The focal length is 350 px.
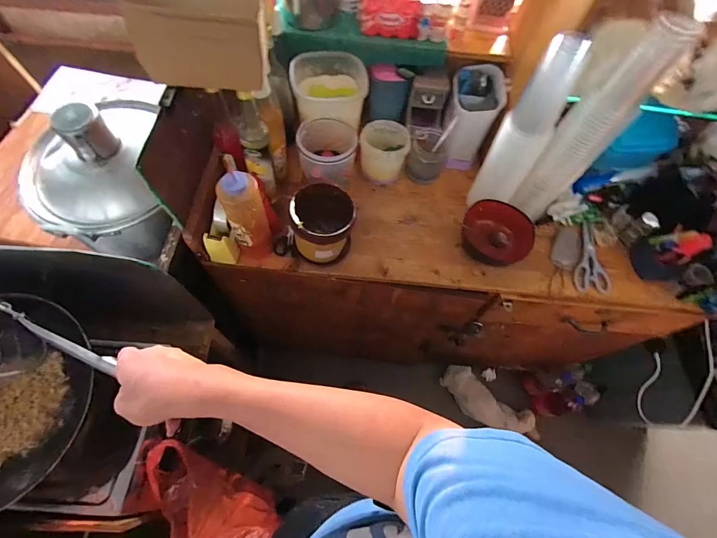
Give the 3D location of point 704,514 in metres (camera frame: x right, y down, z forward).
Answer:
(1.385, 0.984, 1.388)

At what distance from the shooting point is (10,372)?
1.944 feet

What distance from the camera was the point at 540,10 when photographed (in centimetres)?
68.8

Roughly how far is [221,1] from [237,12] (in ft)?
0.081

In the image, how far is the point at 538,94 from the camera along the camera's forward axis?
1.930 ft

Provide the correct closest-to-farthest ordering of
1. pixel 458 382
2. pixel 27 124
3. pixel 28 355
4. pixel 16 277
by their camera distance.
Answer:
pixel 28 355 < pixel 16 277 < pixel 27 124 < pixel 458 382

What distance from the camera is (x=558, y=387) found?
1330mm

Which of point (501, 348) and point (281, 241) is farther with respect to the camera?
point (501, 348)

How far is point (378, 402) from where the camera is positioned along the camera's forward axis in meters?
0.332

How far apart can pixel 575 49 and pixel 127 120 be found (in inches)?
31.71

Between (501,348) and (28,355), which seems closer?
(28,355)

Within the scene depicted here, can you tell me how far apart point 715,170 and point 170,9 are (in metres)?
1.024

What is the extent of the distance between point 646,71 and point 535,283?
0.418 metres

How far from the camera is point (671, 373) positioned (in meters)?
1.070

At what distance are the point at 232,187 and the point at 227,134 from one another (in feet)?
0.631

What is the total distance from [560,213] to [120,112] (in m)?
0.976

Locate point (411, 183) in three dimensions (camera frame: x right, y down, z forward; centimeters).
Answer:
(13.6, -21.9, 89.4)

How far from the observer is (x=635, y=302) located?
0.774m

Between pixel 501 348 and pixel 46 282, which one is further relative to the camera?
pixel 501 348

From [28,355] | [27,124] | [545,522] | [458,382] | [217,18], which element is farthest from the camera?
[458,382]

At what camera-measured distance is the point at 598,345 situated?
1.087 metres

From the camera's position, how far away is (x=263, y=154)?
68.9cm

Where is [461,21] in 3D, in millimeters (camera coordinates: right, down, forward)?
(227, -544, 761)
